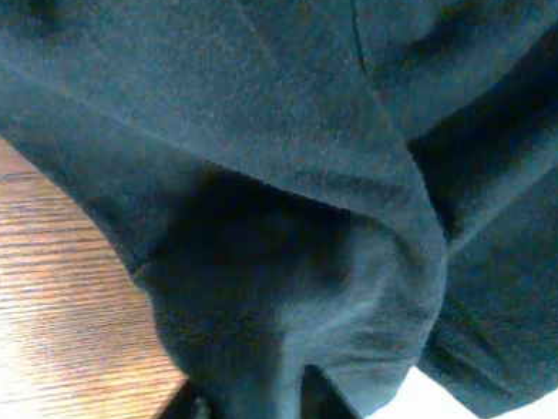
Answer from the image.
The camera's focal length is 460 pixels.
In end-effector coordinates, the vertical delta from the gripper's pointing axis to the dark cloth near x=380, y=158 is 3.8 cm up.
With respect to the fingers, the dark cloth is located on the right.
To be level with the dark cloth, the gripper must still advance 3.5 cm.
